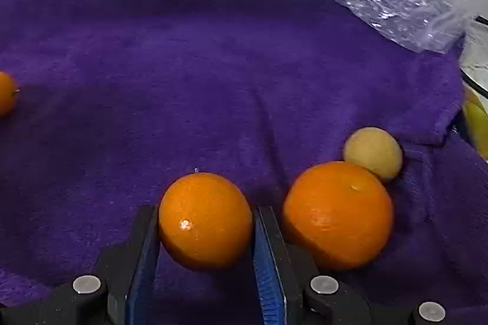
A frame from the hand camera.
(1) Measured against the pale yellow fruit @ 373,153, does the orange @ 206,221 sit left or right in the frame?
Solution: left
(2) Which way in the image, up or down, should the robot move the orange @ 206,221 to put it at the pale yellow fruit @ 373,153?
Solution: up
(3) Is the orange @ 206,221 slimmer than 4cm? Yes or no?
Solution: Yes.
